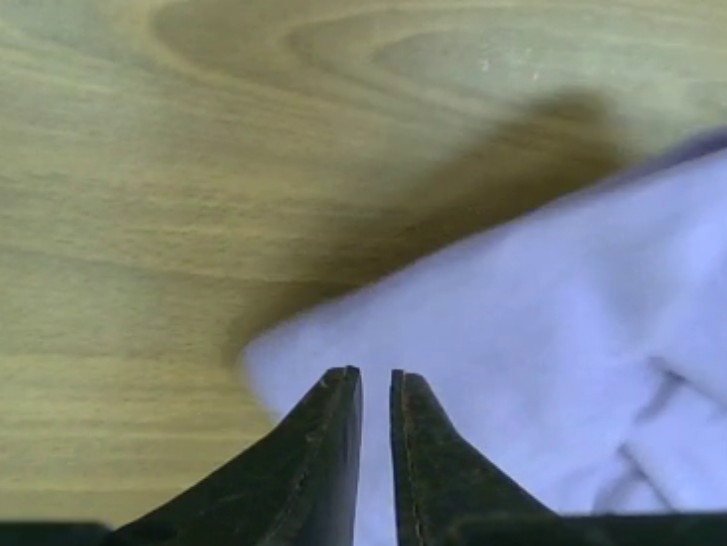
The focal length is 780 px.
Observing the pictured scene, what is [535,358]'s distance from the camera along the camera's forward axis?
234mm

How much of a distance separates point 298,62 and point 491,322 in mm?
92

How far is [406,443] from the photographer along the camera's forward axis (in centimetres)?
10.2

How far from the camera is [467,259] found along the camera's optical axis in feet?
0.73

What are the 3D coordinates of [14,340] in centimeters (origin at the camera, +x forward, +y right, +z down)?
(21.4, -9.4, 1.8)

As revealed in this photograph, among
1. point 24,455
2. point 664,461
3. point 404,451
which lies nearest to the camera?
point 404,451

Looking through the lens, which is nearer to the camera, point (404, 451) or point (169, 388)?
point (404, 451)

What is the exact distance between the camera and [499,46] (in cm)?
21.6

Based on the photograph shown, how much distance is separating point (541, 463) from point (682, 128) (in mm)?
114

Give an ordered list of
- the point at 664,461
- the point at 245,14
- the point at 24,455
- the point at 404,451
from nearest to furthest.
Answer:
1. the point at 404,451
2. the point at 245,14
3. the point at 24,455
4. the point at 664,461

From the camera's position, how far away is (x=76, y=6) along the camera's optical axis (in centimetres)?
19.5

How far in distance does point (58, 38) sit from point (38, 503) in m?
0.13

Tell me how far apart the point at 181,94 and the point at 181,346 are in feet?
0.23

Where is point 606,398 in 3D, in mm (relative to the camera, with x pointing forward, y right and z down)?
(244, 78, 40)

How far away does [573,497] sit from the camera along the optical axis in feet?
0.83

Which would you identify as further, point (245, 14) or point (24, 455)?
point (24, 455)

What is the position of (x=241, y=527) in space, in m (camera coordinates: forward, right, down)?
(0.076, -0.012, 0.025)

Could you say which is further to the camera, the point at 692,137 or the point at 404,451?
the point at 692,137

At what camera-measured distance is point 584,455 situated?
0.818ft

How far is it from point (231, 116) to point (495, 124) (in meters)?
0.07

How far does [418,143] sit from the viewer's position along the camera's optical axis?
219mm

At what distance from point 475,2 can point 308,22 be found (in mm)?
46

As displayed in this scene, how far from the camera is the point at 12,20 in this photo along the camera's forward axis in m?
0.19
